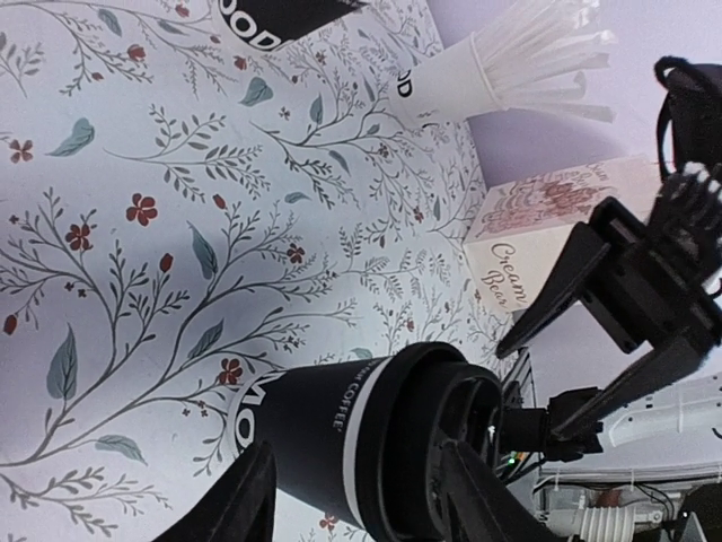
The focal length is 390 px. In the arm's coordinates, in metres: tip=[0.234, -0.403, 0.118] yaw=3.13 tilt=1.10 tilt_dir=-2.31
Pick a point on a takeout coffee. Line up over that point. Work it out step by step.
Takeout coffee: pixel (266, 25)
Where the gripper would land: (170, 413)
Error right in the picture ≈ 0.004 m
Error up in the picture ≈ 0.224 m
Picture right, in the arm's axes = (cos(yaw), sin(yaw)) = (cos(3.13), sin(3.13)) = (-1.000, 0.012)
Picture up, in the arm's axes = (-sin(yaw), cos(yaw)) = (-0.012, -1.000)
Move = error right · picture right + error up · picture up = 0.004 · (-1.000, 0.012) + 0.224 · (-0.012, -1.000) = (-0.007, -0.224) m
Goal = tip + move = (0.234, -0.403) + (-0.007, -0.224) = (0.227, -0.627) m
Length of the move = √((-0.007)² + (-0.224)²) = 0.224 m
Lined up to begin with (within 0.02 m)? 0.224 ≥ 0.02, so no
